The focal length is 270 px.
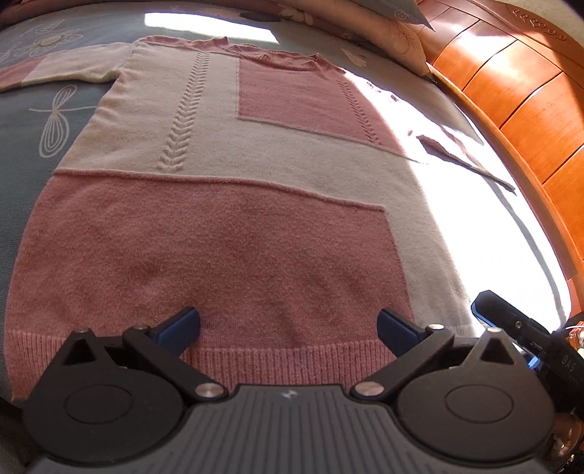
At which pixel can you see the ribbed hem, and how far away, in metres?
(285, 359), 0.155 metres

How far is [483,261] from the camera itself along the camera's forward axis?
296 mm

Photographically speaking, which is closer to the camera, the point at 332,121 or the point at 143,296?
the point at 143,296

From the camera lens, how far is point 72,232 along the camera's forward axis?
140 millimetres

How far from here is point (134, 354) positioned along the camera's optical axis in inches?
3.01

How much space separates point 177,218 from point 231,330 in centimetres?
8.4

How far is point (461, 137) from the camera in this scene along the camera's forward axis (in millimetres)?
559

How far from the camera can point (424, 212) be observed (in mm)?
286

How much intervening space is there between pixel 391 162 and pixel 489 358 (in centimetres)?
29.0

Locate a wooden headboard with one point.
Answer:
(518, 91)

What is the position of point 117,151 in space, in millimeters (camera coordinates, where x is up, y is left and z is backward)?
(79, 144, -186)

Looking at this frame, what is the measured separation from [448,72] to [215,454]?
134.7cm

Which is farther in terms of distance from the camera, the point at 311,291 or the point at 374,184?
the point at 374,184

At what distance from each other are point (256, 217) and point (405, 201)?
0.178 m

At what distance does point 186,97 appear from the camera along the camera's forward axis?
0.829 ft

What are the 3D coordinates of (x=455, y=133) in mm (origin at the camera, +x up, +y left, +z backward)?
(289, -427, -560)

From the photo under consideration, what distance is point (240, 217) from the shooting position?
0.192 meters

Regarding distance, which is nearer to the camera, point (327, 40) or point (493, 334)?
point (493, 334)

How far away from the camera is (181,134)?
218 mm
